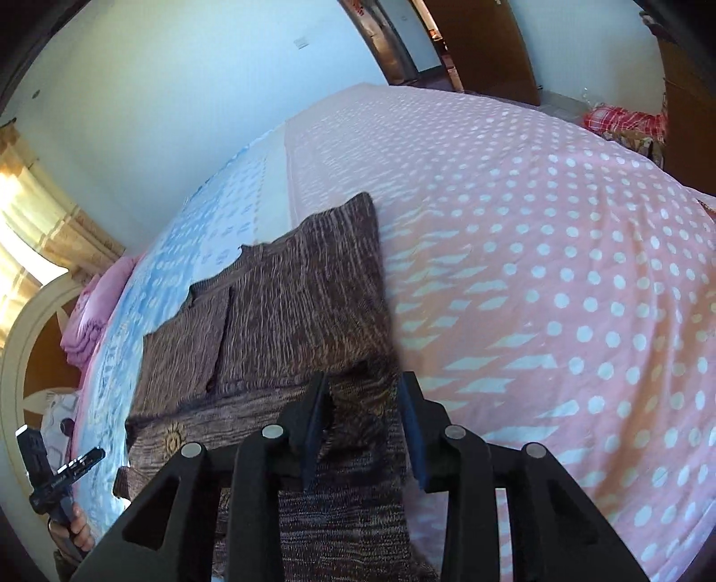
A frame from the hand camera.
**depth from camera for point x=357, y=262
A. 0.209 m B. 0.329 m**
A. 0.209 m

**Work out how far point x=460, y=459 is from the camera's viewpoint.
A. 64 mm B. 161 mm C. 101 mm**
A. 64 mm

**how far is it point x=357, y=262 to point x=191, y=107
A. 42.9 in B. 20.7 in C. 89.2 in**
C. 89.2 in

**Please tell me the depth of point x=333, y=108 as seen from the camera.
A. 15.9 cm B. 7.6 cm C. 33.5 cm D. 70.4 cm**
D. 70.4 cm

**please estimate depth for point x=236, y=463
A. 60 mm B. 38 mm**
A. 60 mm

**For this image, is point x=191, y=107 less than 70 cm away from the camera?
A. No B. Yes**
A. No

